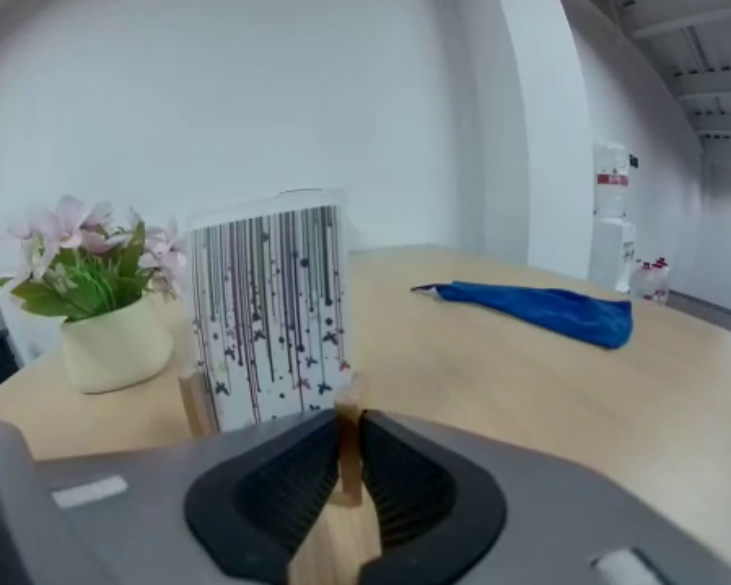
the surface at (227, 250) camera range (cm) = 12
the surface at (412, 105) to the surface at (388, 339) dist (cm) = 96
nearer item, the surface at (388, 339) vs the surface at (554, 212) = surface at (388, 339)
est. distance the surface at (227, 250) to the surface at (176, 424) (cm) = 14
